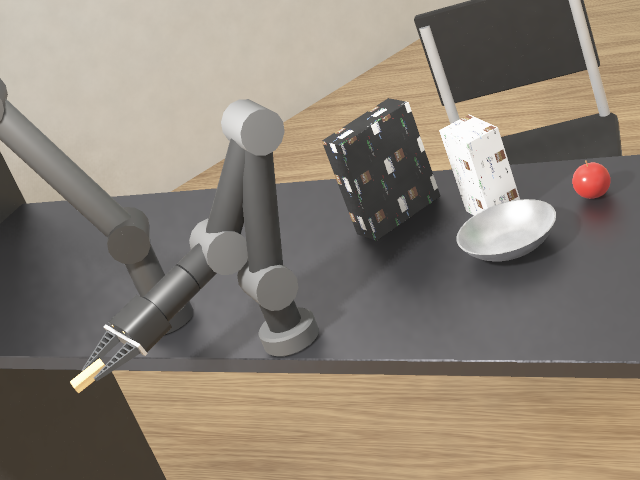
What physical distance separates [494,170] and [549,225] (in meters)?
0.138

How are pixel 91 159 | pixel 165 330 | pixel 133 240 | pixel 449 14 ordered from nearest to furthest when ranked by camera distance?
pixel 165 330
pixel 133 240
pixel 449 14
pixel 91 159

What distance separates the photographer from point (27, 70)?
4759mm

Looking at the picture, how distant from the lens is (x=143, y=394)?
154.39 inches

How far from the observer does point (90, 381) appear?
1.978 metres

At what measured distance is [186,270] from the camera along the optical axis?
2.033 metres

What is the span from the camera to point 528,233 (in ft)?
7.067

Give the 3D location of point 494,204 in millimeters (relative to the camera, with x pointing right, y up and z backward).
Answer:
(292, 59, -2205)

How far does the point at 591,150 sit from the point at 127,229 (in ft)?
4.859

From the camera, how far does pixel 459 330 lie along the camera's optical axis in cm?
198.5

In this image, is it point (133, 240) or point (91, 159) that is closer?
point (133, 240)

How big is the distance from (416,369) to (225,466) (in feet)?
5.240

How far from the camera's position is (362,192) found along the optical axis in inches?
89.74

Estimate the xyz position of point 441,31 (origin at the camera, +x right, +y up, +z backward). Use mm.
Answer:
(311, 533, -3371)

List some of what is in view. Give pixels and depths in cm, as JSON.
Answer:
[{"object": "bowl", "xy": [507, 230], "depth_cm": 218.3}]

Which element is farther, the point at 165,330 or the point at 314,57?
the point at 314,57

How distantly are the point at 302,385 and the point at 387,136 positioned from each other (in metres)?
1.511

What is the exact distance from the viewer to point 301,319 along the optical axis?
2102 mm
